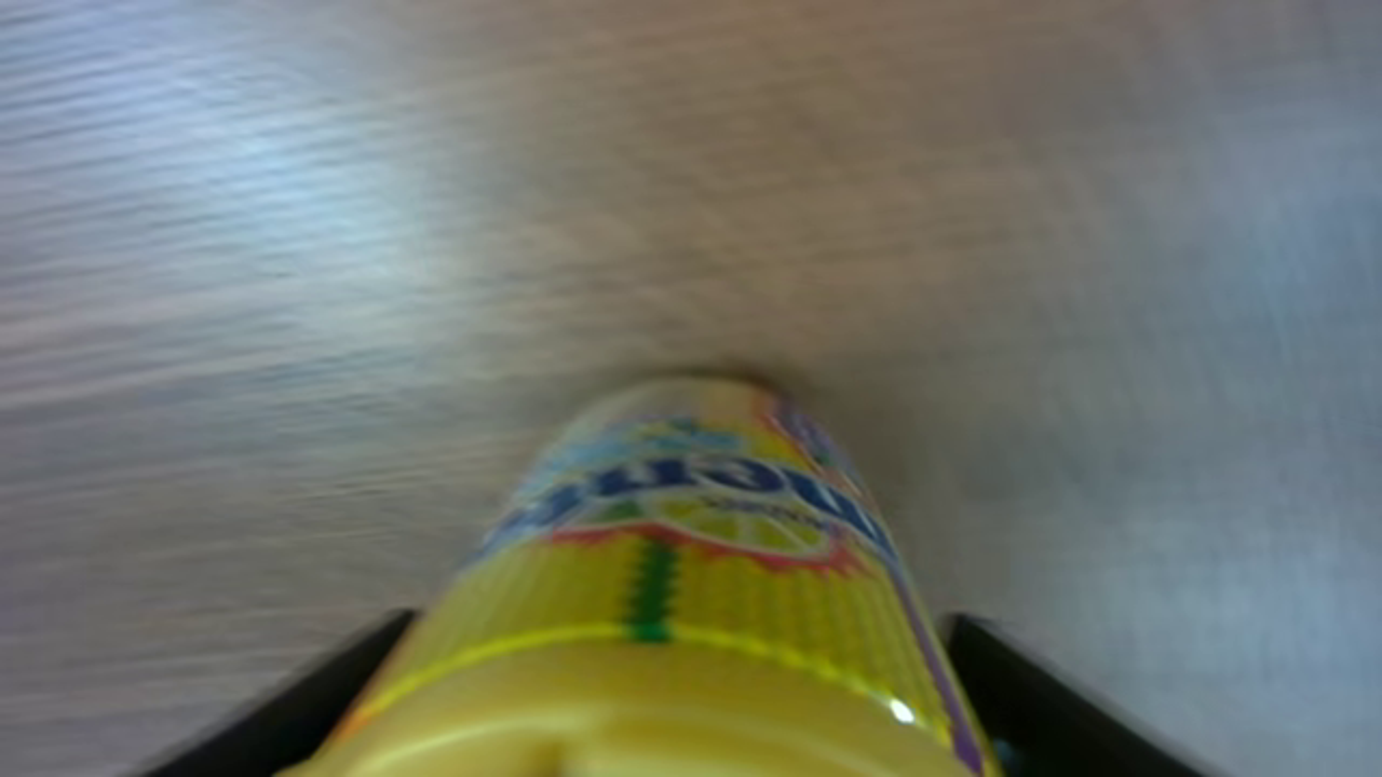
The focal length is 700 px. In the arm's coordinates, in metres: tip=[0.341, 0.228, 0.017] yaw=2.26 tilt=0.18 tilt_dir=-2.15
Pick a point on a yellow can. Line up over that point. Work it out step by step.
Yellow can: at (674, 629)
Where the gripper would land: (693, 540)
Error right in the image ≈ 0.001 m
Error up in the image ≈ 0.025 m (as if seen from straight overhead; perspective puts the point's pixel below the landing spot)
Image right, in the arm's axes = (cos(yaw), sin(yaw)) = (cos(2.26), sin(2.26)) = (-0.636, 0.772)
Image up, in the arm's axes = (-sin(yaw), cos(yaw)) = (-0.772, -0.636)
Move = error right · image right + error up · image up = 0.001 · (-0.636, 0.772) + 0.025 · (-0.772, -0.636) = (-0.020, -0.015) m
Goal = tip + move = (0.341, 0.228) + (-0.020, -0.015) = (0.321, 0.213) m
Distance to move = √((-0.020)² + (-0.015)²) = 0.025 m
Already lined up (within 0.02 m)? 0.025 ≥ 0.02, so no
